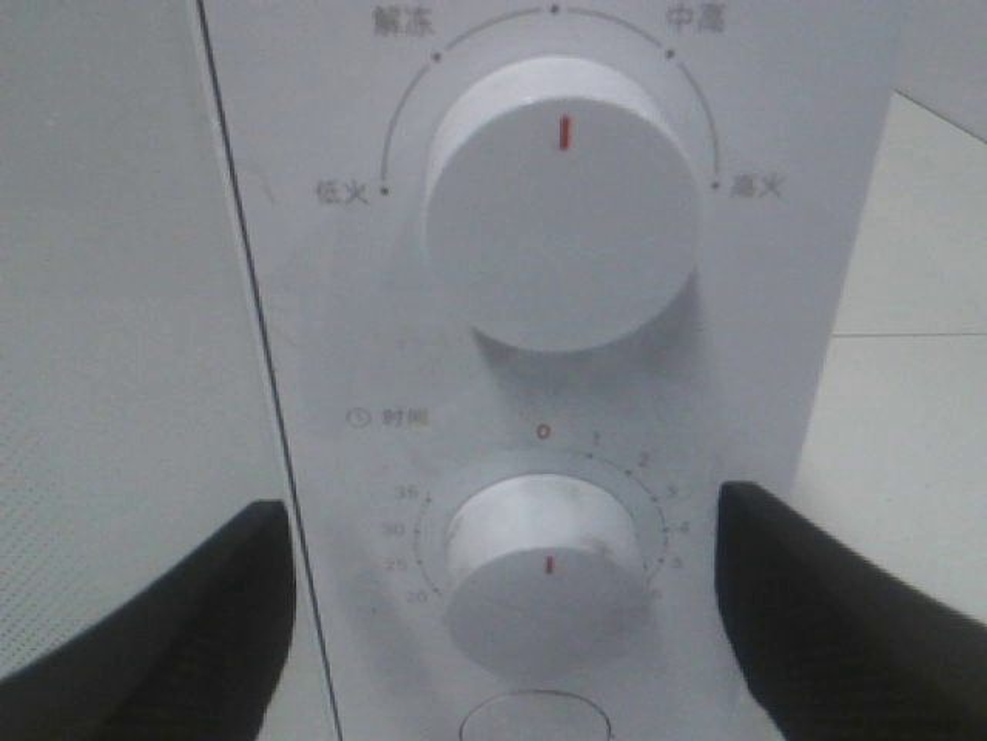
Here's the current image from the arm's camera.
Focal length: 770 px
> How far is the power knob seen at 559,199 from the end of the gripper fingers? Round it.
6 centimetres
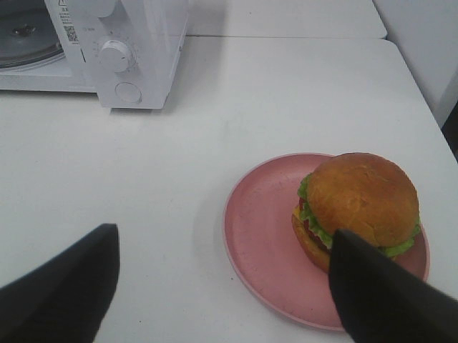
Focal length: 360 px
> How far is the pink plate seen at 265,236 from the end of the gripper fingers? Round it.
27 centimetres
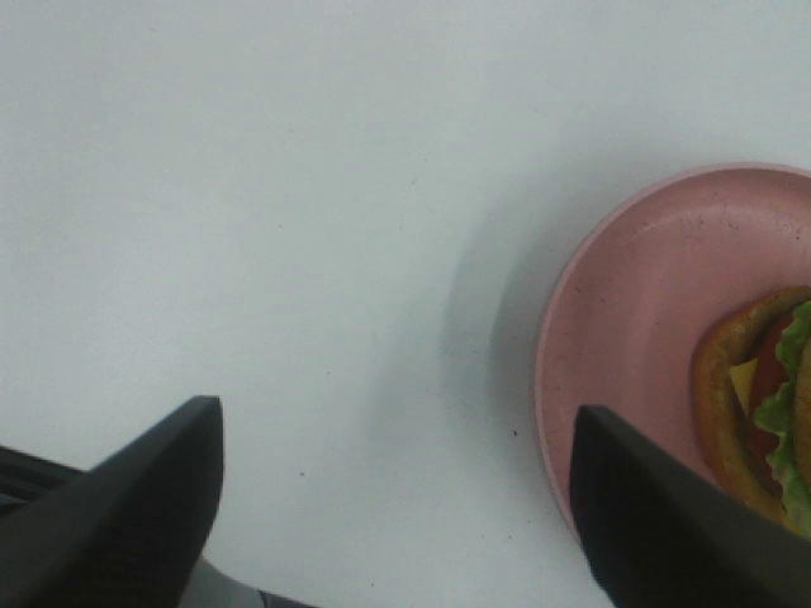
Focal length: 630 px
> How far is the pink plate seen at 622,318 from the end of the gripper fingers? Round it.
18 centimetres
